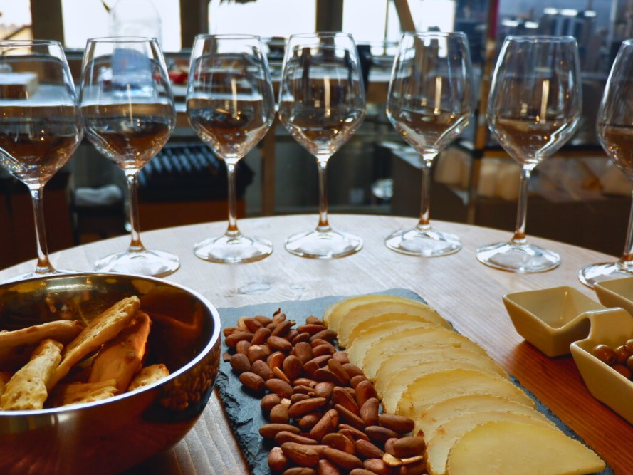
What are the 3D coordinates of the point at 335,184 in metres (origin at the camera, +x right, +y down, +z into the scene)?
(0.10, -0.28, 3.81)

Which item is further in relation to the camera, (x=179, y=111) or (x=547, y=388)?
(x=179, y=111)

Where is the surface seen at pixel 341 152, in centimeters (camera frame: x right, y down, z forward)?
(13, -44, 372)

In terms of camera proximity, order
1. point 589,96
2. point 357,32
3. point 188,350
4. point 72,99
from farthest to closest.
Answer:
point 357,32 → point 589,96 → point 72,99 → point 188,350

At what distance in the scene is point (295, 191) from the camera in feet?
11.9

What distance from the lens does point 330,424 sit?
545 mm

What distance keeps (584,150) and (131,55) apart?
175 cm

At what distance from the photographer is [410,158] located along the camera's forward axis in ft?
9.03

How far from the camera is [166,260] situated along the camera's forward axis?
1.01 metres

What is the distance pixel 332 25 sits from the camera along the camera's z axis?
942 centimetres

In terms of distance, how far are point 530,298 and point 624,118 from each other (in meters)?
0.29

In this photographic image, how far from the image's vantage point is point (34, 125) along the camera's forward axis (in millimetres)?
831

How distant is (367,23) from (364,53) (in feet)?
24.2

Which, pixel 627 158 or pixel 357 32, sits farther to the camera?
pixel 357 32

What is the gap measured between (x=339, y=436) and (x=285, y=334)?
0.21 meters

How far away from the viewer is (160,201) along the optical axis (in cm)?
264

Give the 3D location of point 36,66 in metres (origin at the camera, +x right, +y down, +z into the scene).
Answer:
(-0.32, -0.20, 0.83)

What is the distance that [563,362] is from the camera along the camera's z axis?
0.73 m

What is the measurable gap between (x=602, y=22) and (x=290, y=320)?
1961 mm

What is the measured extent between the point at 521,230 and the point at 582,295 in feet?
0.96

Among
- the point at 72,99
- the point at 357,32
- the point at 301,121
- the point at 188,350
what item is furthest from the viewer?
the point at 357,32

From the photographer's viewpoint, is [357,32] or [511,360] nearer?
[511,360]

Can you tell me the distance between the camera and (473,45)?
2321mm
